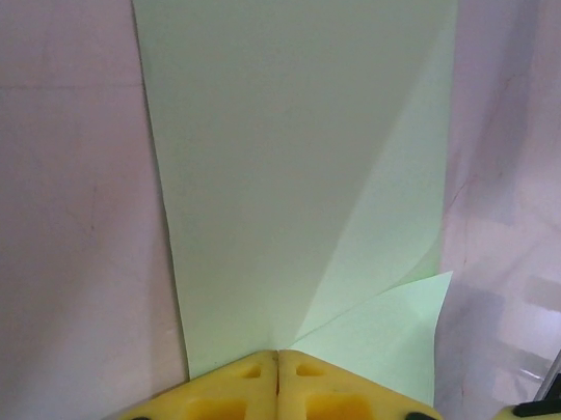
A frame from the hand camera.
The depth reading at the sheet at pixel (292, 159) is 8.8 centimetres.
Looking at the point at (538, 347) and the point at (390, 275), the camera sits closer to the point at (390, 275).
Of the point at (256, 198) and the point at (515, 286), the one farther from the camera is the point at (515, 286).
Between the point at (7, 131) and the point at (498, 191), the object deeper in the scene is the point at (498, 191).
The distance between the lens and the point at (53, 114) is 5.3 centimetres.
